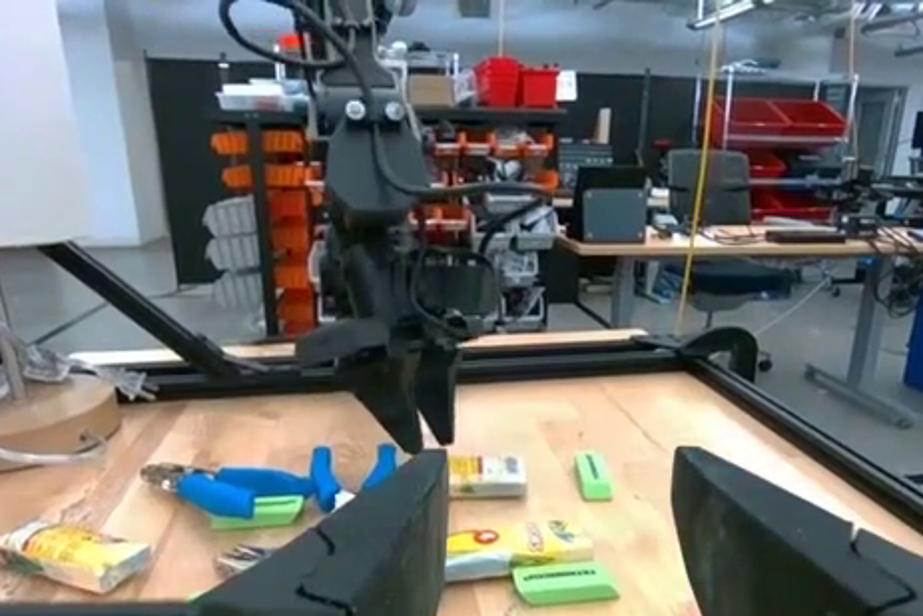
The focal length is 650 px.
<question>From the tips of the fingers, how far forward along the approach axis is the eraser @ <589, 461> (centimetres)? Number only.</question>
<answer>34.9</answer>
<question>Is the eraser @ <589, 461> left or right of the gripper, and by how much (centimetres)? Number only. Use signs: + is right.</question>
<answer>6.0</answer>
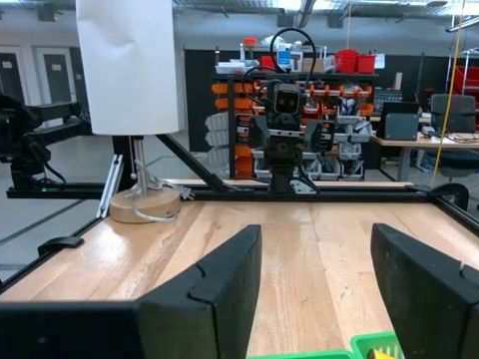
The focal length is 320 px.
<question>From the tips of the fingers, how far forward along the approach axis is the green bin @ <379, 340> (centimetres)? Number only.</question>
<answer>10.6</answer>
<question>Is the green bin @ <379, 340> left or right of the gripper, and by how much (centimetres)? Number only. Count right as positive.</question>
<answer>6.8</answer>
